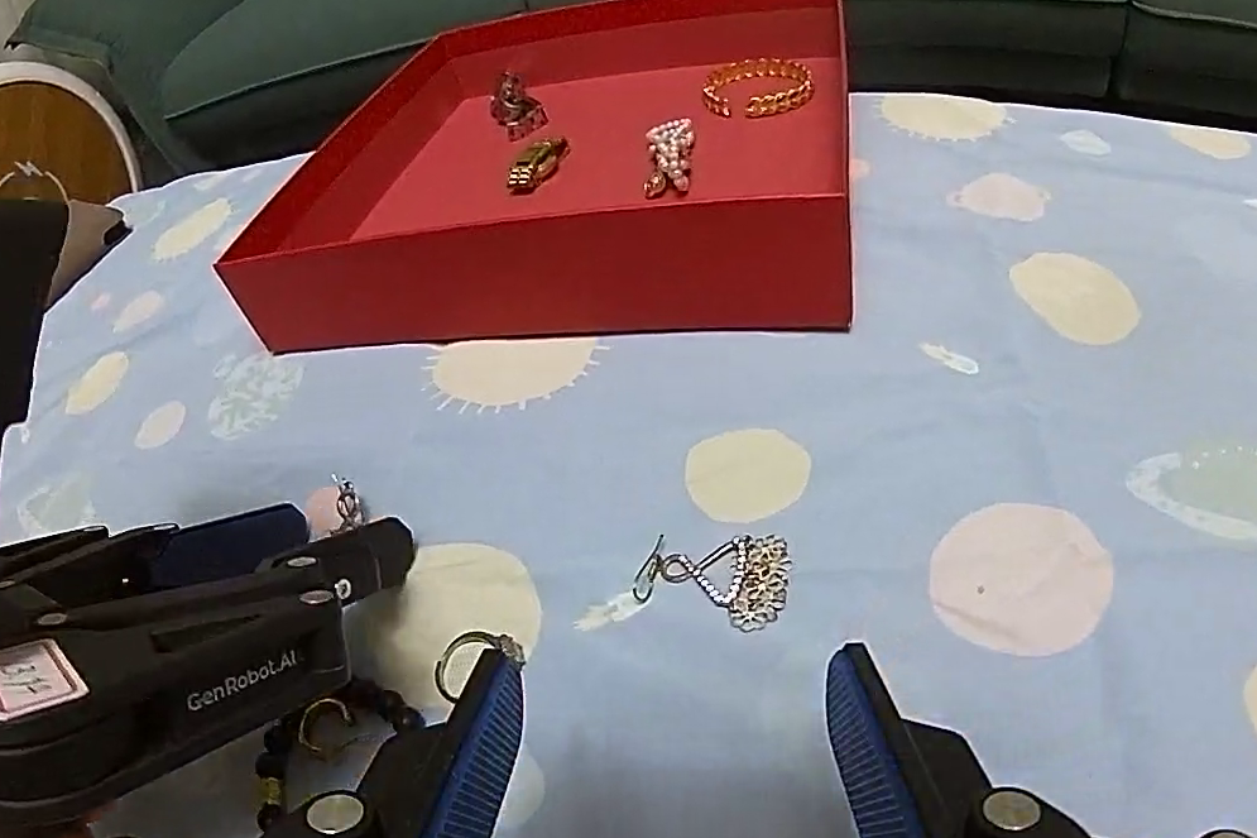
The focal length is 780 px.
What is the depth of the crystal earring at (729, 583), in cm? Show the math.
Real size ≈ 4.0 cm
Edge pixels: (633, 583), (788, 583)
Apparent size = 788 - 633 = 155 px
Distance from the camera = focal length · real size / apparent size = 780 · 4.0 / 155 = 20.1 cm
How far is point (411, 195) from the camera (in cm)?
36.4
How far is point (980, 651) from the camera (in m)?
0.167
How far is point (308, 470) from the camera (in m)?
0.248
